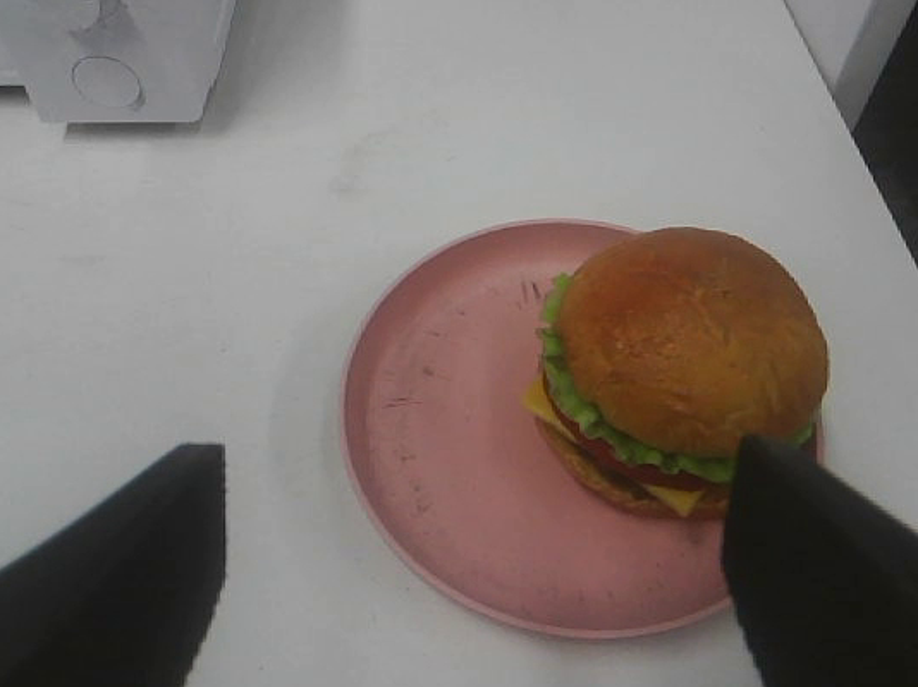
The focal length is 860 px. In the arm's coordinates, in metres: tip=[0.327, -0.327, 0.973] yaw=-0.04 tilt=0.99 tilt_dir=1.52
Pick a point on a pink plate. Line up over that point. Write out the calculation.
Pink plate: at (446, 469)
Going straight down, the gripper lands: below the image
Gap right in the image: about -0.002 m
Gap up in the image: about 0.105 m
Image right, in the arm's axes = (cos(yaw), sin(yaw)) = (cos(-0.04), sin(-0.04)) = (0.999, -0.040)
Image up, in the arm's axes = (-sin(yaw), cos(yaw)) = (0.040, 0.999)
Move = gap right * image right + gap up * image up = -0.002 * (0.999, -0.040) + 0.105 * (0.040, 0.999) = (0.002, 0.105) m
Goal = tip + move = (0.327, -0.327) + (0.002, 0.105) = (0.329, -0.222) m
Distance to move = sqrt(0.002^2 + 0.105^2) = 0.105 m
Lined up before the move (within 0.02 m)? 0.105 >= 0.02, so no
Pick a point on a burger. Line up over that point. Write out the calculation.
Burger: at (685, 366)
Going straight down, the gripper lands: below the image
Gap right in the image: about 0.080 m
Gap up in the image: about 0.105 m
Image right, in the arm's axes = (cos(yaw), sin(yaw)) = (cos(-0.04), sin(-0.04)) = (0.999, -0.040)
Image up, in the arm's axes = (-sin(yaw), cos(yaw)) = (0.040, 0.999)
Move = gap right * image right + gap up * image up = 0.080 * (0.999, -0.040) + 0.105 * (0.040, 0.999) = (0.084, 0.102) m
Goal = tip + move = (0.327, -0.327) + (0.084, 0.102) = (0.411, -0.225) m
Distance to move = sqrt(0.084^2 + 0.102^2) = 0.132 m
Lined up before the move (within 0.02 m)? 0.132 >= 0.02, so no
